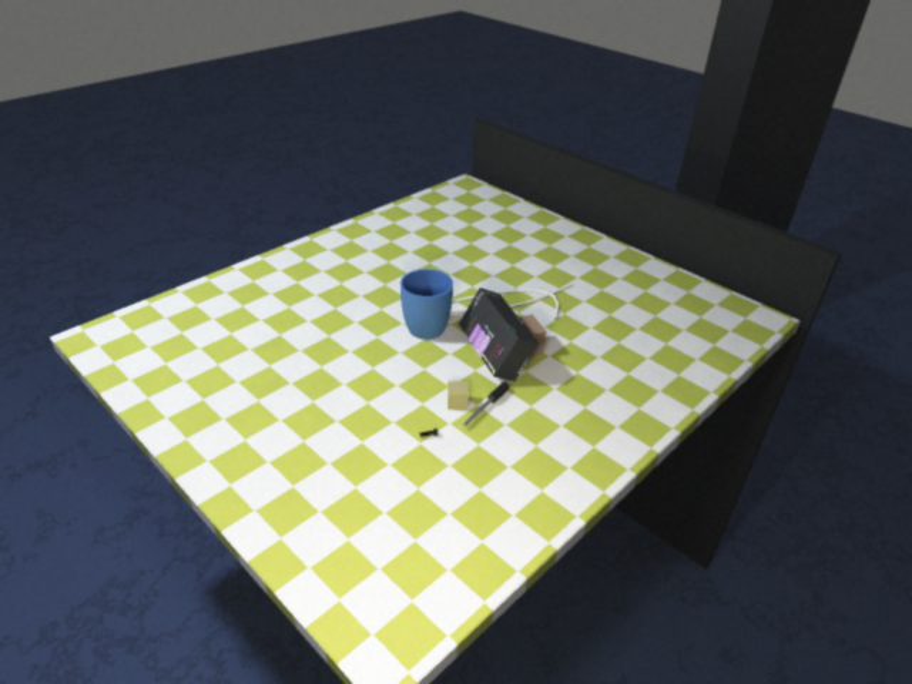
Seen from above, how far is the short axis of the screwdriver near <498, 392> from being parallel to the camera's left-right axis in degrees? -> 35°
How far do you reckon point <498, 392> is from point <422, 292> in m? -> 0.26m
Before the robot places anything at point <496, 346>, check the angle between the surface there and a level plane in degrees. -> 62°
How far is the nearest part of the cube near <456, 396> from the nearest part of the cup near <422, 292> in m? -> 0.14m
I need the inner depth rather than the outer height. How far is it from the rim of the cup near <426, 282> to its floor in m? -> 0.09m
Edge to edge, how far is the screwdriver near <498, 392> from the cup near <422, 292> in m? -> 0.16m
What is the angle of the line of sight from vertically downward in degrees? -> 53°
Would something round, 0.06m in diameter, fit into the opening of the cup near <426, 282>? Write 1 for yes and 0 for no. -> 1
